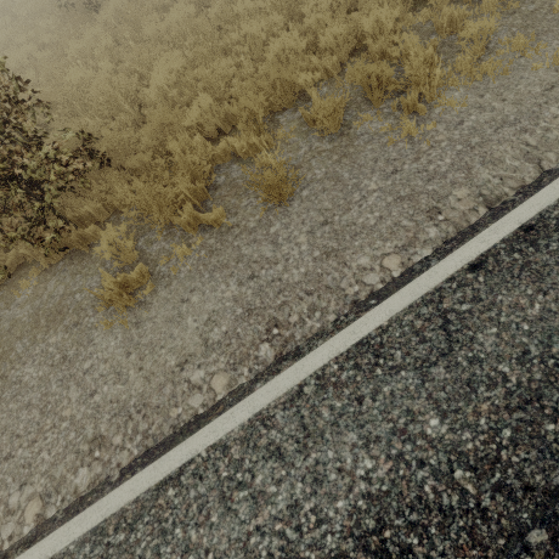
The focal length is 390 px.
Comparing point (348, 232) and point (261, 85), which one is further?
point (261, 85)

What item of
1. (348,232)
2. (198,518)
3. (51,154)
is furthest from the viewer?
(51,154)

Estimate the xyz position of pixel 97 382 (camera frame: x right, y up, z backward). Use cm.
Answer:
(-189, -105, -421)

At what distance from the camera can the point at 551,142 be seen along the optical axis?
149 inches

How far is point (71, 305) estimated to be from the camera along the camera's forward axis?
4.92m

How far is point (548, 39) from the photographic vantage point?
4.51 metres

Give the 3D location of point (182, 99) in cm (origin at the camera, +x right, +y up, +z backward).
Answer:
(-161, 304, -632)

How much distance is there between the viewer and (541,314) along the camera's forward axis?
9.53 feet

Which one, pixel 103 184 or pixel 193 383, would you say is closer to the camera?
pixel 193 383

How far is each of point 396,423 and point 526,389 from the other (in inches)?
36.1

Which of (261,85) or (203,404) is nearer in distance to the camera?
(203,404)

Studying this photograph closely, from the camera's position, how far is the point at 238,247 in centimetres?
449

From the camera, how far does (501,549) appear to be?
2365 millimetres

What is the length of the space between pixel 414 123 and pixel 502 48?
1664 millimetres

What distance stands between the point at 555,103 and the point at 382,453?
4061 mm

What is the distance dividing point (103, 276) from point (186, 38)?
5963 millimetres

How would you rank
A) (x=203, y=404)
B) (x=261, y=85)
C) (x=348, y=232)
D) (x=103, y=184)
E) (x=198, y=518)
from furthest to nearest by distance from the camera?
(x=103, y=184) → (x=261, y=85) → (x=348, y=232) → (x=203, y=404) → (x=198, y=518)

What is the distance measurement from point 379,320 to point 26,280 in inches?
188

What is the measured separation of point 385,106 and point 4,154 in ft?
14.8

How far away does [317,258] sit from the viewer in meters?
4.06

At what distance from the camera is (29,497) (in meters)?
3.80

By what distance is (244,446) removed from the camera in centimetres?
321

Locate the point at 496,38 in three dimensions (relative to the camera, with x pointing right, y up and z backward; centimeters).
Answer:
(288, 320, -482)
